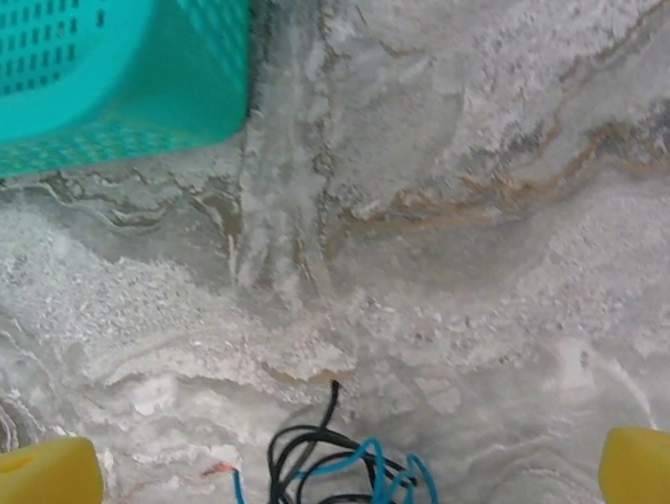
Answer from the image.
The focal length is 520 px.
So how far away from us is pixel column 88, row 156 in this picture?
9.0 in.
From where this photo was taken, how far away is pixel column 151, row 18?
4.8 in.
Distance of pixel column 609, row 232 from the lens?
6.9 in.
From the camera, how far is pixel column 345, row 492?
7.5 in.
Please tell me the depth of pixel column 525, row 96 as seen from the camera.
7.6 in.
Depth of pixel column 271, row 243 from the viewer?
8.6 in.
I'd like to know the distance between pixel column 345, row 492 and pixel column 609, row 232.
5.2 in.
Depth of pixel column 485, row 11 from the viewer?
8.0 in.
